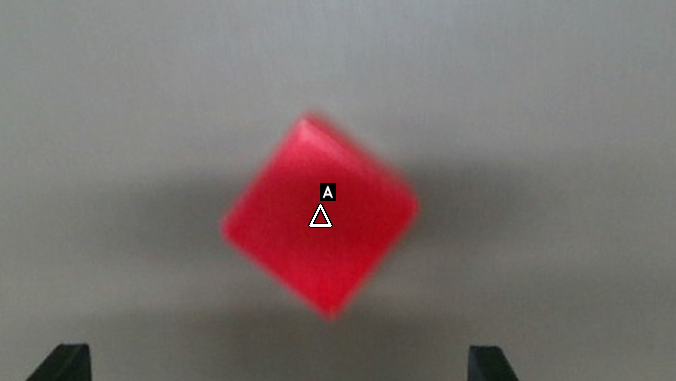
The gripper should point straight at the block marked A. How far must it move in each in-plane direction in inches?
right 0.4 / up 1.1
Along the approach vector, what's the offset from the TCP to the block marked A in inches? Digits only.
1.9
